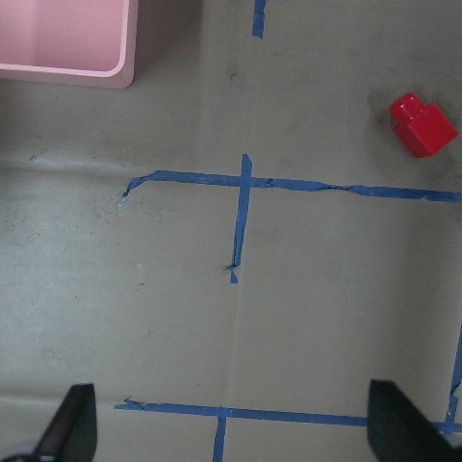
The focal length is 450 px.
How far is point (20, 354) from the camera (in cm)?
46.1
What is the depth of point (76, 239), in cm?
44.5
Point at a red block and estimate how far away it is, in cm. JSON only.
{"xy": [426, 130], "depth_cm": 40.0}
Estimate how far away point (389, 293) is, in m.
0.45
